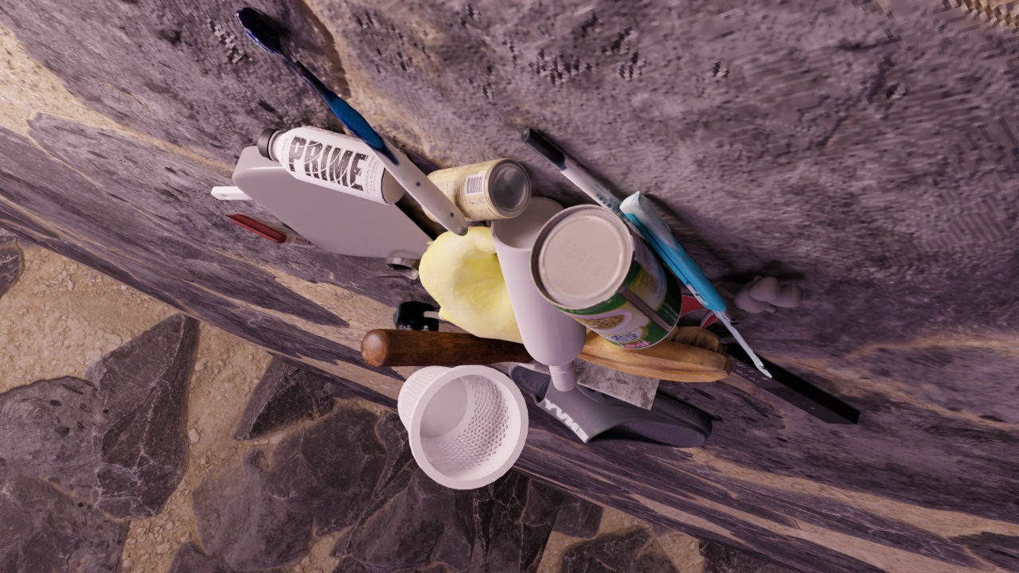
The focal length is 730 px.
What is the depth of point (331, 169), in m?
0.515
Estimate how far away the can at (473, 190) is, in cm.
49.2
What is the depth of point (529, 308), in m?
0.534
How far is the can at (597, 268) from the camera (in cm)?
47.9
